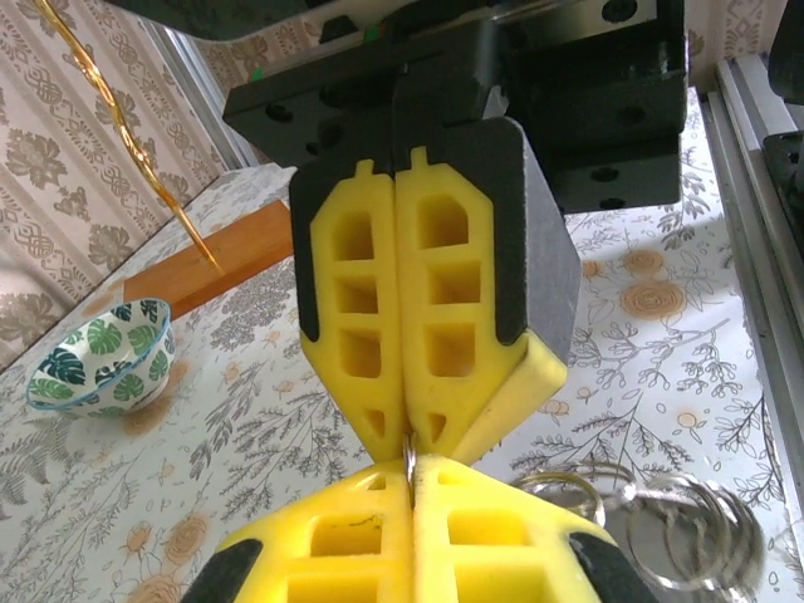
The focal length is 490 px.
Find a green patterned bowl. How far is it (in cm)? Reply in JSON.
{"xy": [118, 352], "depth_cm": 45.0}
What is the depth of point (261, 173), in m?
0.767
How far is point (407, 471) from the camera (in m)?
0.083
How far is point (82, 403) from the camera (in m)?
0.358
